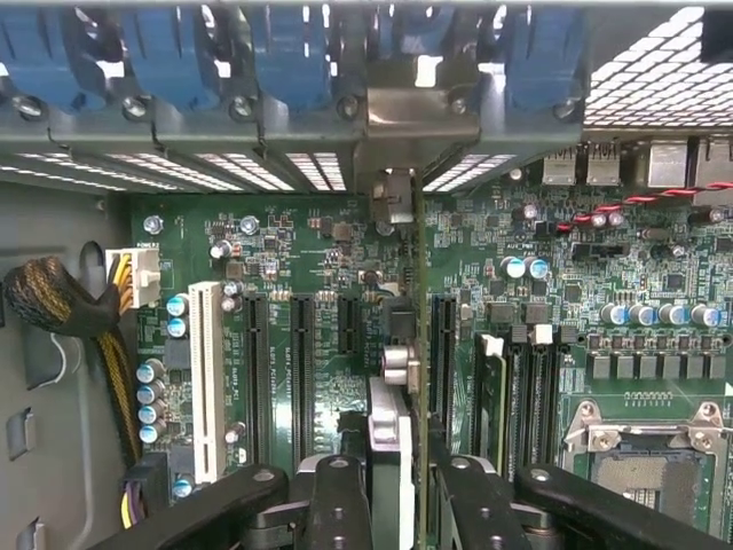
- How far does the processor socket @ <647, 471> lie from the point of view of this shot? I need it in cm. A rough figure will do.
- approximately 20 cm
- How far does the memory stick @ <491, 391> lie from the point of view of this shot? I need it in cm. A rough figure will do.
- approximately 18 cm
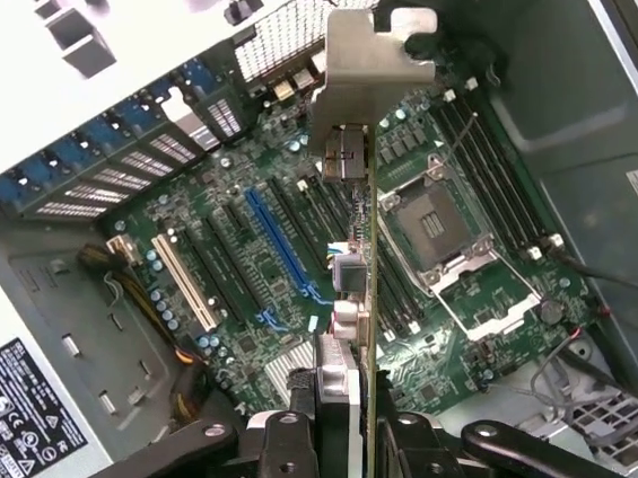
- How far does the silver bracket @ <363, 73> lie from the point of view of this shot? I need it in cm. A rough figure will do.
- approximately 10 cm
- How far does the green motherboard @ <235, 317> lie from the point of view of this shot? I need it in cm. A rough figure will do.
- approximately 36 cm
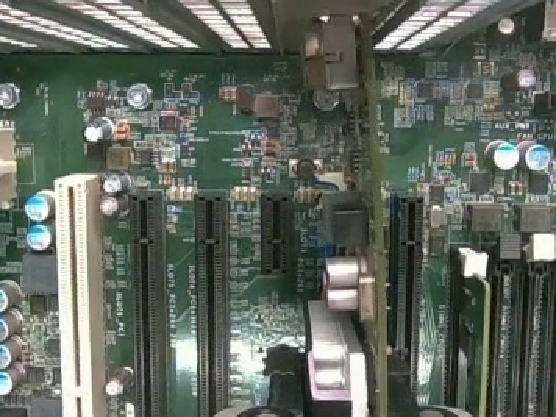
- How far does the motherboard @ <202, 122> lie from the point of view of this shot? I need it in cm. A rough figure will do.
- approximately 19 cm
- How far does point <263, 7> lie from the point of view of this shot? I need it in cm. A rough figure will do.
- approximately 11 cm
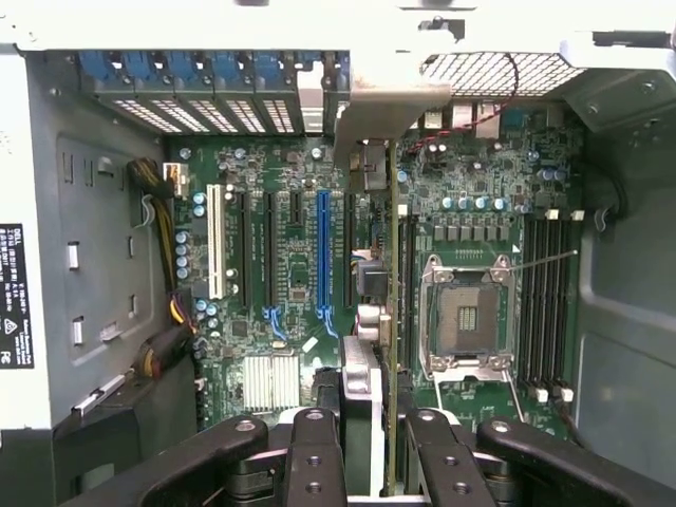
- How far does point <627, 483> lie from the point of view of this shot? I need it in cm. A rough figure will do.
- approximately 8 cm
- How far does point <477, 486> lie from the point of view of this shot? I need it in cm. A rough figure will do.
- approximately 8 cm
